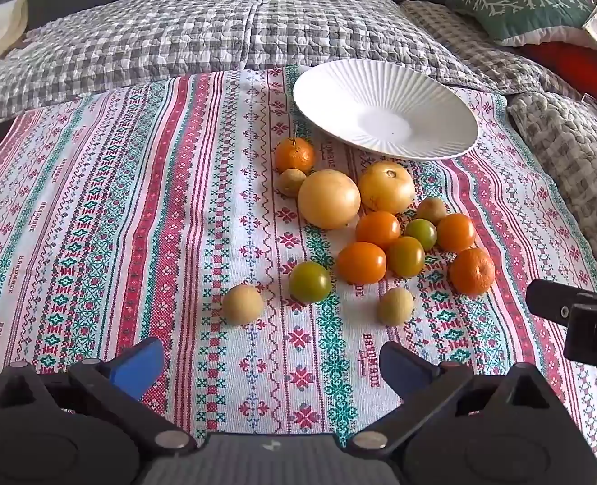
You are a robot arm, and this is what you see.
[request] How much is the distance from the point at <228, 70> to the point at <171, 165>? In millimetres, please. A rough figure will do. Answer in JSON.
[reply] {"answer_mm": 208}
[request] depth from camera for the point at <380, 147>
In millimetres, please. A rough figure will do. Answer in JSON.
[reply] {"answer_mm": 303}
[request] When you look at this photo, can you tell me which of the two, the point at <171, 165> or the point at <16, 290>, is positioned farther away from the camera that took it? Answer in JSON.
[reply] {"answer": "point at <171, 165>"}
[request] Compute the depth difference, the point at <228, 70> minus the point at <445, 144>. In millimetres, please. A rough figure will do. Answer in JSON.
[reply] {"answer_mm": 109}
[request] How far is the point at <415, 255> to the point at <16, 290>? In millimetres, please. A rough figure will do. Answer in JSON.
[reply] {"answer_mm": 348}
